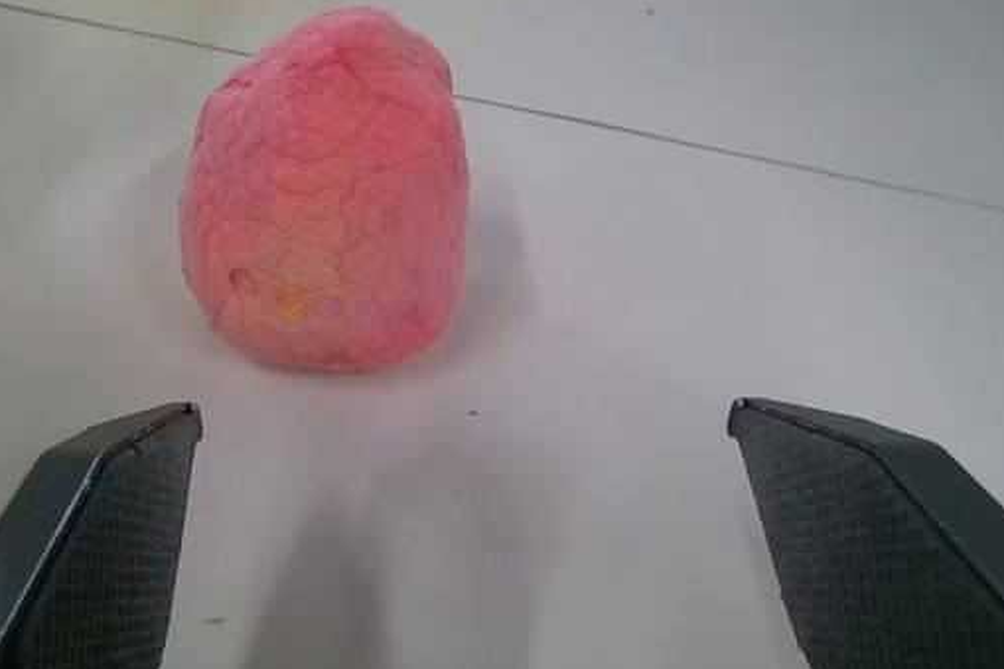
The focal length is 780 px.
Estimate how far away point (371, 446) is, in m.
0.153
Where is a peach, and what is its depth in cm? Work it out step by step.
Position in the image: (328, 218)
Endpoints: (324, 12), (324, 370)
Apparent size = 370 − 12 = 358 px
Physical size ≈ 6.6 cm
Distance from the camera = focal length × physical size ÷ apparent size = 780 × 6.6 ÷ 358 = 14.4 cm
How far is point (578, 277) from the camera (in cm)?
18.5
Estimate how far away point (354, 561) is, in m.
0.134
